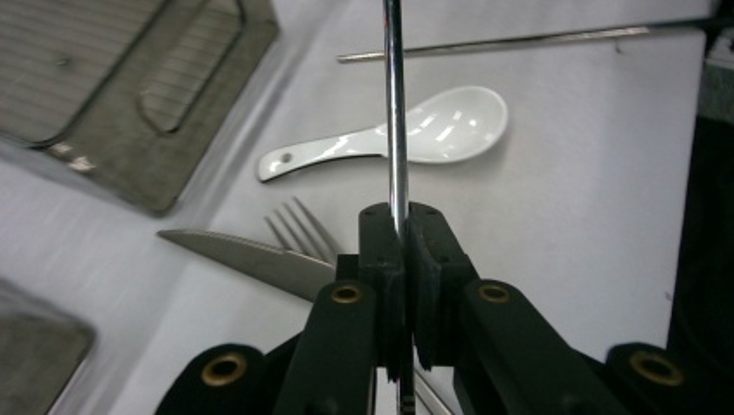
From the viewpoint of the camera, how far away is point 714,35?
0.23m

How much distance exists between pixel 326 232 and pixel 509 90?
5.35 inches

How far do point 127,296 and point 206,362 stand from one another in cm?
16.6

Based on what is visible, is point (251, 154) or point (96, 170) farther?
point (251, 154)

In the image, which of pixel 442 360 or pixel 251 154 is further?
pixel 251 154

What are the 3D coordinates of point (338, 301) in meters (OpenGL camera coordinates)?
(-0.005, -0.017, -0.069)

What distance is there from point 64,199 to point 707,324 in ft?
1.27

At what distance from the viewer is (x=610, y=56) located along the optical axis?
0.23 metres

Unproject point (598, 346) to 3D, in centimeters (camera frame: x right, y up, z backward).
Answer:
(10.3, -6.2, -16.6)

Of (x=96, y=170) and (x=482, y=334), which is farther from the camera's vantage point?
(x=96, y=170)

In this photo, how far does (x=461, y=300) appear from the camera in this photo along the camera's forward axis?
0.07 m

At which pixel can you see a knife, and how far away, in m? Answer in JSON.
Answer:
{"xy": [251, 256], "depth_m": 0.180}

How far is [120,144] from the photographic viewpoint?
0.16m

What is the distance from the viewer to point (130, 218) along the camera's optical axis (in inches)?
8.10

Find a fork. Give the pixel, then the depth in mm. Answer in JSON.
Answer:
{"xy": [298, 227], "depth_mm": 197}

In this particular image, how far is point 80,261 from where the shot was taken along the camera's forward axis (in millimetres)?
198

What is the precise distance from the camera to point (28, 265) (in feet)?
0.65

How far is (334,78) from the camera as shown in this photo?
0.765 feet

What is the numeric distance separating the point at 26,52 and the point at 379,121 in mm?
250
